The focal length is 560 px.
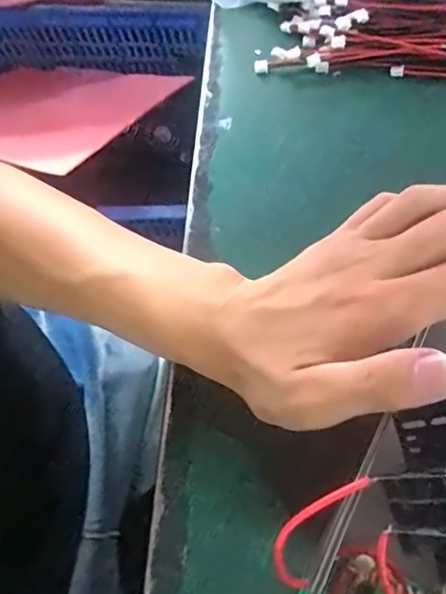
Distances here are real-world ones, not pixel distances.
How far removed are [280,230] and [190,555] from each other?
0.557 ft

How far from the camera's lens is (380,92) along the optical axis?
0.344 meters

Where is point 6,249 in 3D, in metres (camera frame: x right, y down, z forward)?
(-0.114, -0.027, 0.316)

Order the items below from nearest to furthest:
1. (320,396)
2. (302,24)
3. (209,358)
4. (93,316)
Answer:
(320,396)
(209,358)
(93,316)
(302,24)

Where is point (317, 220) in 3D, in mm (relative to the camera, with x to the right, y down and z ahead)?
(55, -45, 319)

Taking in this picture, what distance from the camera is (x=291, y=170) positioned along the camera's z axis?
0.335m

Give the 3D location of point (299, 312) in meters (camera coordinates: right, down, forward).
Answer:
(0.034, 0.006, 0.242)

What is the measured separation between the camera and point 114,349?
48.3 centimetres

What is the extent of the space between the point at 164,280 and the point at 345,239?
3.72 inches

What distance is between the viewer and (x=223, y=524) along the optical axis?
281 mm

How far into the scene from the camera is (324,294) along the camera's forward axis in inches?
9.36

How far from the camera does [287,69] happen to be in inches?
13.90

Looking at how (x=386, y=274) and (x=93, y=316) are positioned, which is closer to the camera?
(x=386, y=274)

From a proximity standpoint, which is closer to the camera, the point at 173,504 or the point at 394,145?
the point at 173,504

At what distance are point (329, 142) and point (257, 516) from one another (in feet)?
0.710

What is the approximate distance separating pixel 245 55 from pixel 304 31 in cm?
4.2

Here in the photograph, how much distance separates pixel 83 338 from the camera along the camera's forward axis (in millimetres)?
475

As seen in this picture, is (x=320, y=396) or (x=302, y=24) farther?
(x=302, y=24)

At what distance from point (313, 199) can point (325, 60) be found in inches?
3.72

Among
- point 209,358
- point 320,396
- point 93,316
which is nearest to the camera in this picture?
point 320,396

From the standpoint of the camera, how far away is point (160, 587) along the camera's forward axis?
0.909ft

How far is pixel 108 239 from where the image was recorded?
317 millimetres

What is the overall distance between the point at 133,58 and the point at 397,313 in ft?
3.158
